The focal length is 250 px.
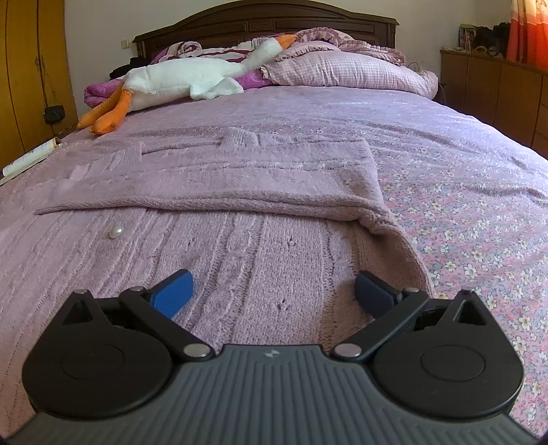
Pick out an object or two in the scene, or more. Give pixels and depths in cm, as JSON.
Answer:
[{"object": "headboard", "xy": [267, 24], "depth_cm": 152.3}, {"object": "bed", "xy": [462, 191], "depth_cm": 22.1}]

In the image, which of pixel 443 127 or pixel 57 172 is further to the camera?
pixel 443 127

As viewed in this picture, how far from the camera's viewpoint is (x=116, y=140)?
47.1 centimetres

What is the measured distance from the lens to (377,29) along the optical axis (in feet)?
4.854

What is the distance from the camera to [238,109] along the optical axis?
62.8 cm

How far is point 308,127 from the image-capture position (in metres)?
0.402

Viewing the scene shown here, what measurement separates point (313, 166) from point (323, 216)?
0.083 m

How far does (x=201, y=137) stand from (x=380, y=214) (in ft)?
1.050

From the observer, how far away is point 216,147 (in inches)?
13.19

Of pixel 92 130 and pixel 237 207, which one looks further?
pixel 92 130

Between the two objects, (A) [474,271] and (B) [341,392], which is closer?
(B) [341,392]

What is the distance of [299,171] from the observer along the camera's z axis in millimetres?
245

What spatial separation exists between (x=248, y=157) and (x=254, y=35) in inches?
71.57

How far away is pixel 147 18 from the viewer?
1.457 metres

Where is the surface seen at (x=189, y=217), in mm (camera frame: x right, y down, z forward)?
(-67, 2, 196)

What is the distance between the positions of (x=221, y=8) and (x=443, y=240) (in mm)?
2084

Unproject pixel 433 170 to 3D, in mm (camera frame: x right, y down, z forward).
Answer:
(196, -55, 268)

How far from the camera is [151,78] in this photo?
2.755ft
